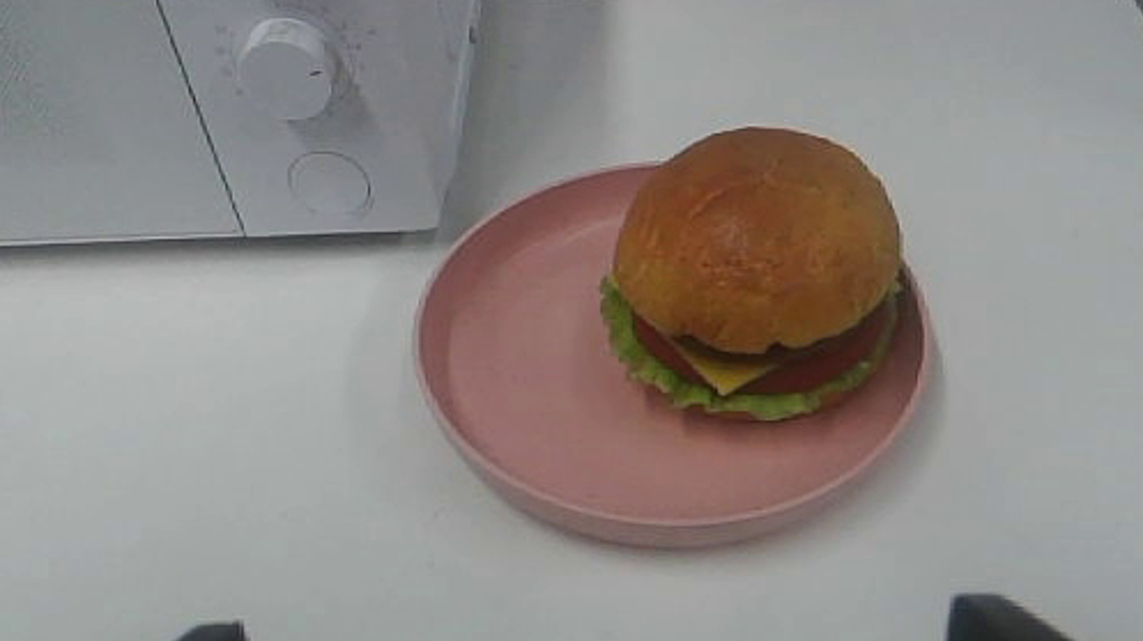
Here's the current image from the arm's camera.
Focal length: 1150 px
**Before I pick it up, is the round recessed button at (330, 182) wider than 2 centimeters? (Y/N)**
Y

**Before I pick it up, is the burger wider than 6 centimeters? (Y/N)**
Y

**Estimate the true distance between the burger at (753, 281) and the microwave at (93, 60). (in centimetres) Roughly is fine.**
I'd say 28 centimeters.

**Could you figure out which of the burger and the microwave is farther away?**
The microwave is the farther one.

